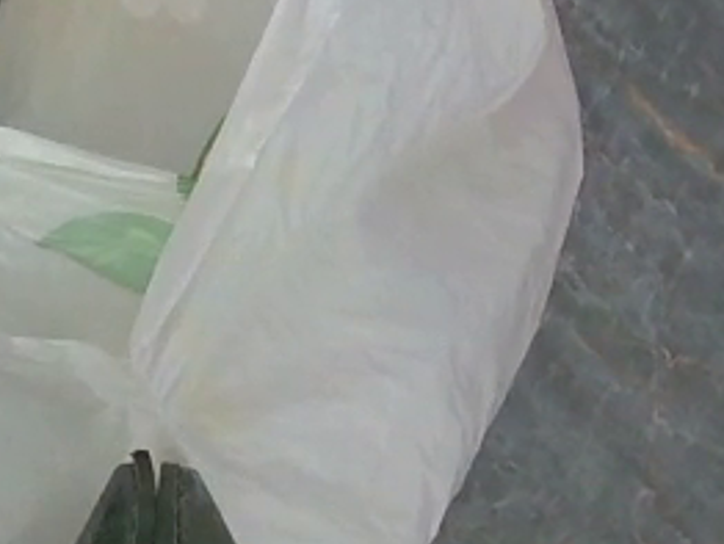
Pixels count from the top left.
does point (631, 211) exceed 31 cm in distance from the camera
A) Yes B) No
A
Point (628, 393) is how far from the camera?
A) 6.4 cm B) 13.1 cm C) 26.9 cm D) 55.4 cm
D
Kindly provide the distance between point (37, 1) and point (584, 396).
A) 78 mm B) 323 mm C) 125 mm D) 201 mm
B
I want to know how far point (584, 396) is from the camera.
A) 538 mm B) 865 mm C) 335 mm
A
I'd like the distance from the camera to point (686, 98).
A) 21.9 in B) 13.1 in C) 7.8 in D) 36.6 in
A
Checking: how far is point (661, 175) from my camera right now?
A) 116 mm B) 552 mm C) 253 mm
B
